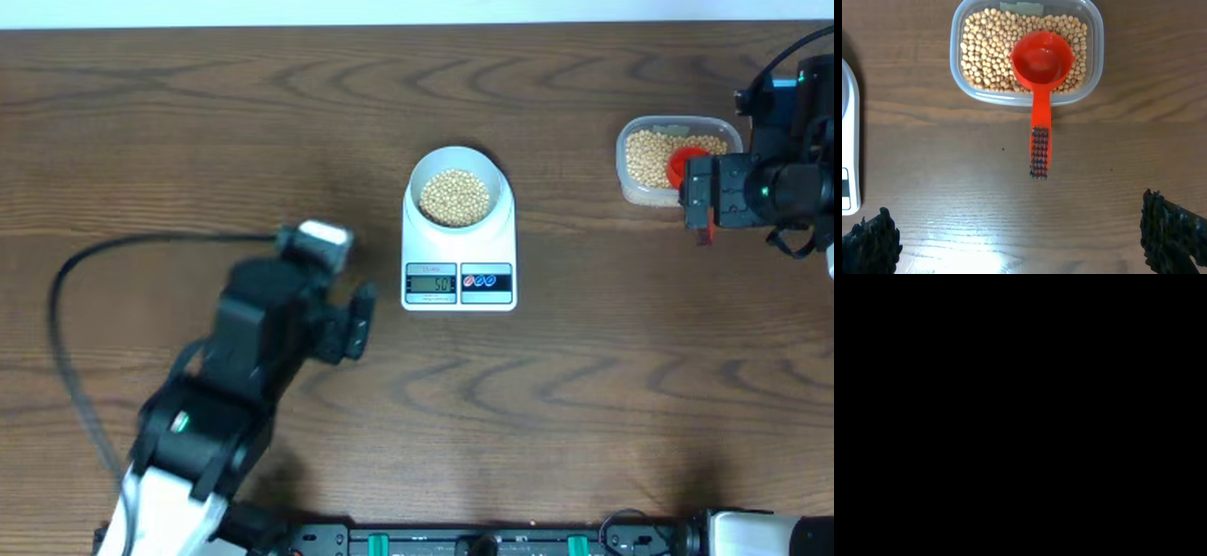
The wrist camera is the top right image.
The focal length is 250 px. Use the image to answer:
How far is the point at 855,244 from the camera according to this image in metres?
0.069

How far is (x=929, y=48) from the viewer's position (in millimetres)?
322

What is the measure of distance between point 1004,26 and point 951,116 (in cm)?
13.1

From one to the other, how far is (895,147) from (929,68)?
4.53 inches

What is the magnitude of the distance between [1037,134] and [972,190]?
0.134m

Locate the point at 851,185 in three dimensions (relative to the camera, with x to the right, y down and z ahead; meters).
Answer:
(-0.219, 0.061, 0.297)

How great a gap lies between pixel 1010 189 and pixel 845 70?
0.258 metres

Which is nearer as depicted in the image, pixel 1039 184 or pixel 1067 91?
pixel 1067 91

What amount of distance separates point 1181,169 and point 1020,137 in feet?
0.709

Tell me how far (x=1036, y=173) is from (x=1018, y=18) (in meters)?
0.175

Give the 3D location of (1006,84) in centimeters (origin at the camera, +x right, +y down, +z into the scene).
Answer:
(-2.0, -5.6, 26.4)

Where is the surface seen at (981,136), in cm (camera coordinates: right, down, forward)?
(-5.7, -0.1, 32.4)

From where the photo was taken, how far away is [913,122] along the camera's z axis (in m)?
0.320

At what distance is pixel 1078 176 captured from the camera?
33.0 centimetres

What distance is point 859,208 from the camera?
12.00 inches

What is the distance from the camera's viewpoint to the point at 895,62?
0.319 meters

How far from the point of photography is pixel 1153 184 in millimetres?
334

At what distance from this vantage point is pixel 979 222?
322mm

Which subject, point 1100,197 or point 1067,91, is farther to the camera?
point 1100,197

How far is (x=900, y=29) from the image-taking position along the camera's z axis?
0.320m
